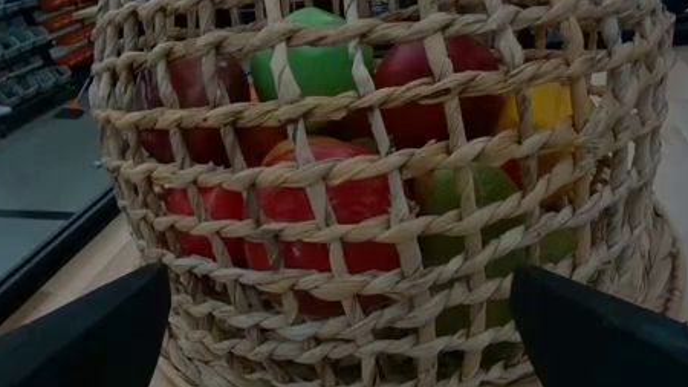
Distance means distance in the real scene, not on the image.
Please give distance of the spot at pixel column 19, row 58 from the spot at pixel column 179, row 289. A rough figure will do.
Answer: about 480 centimeters
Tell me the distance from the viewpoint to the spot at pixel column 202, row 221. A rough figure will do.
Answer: about 20 centimeters
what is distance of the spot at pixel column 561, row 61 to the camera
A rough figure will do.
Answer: about 18 centimeters
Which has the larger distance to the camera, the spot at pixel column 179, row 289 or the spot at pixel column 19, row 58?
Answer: the spot at pixel column 19, row 58
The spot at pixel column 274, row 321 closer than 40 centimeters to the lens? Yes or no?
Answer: yes
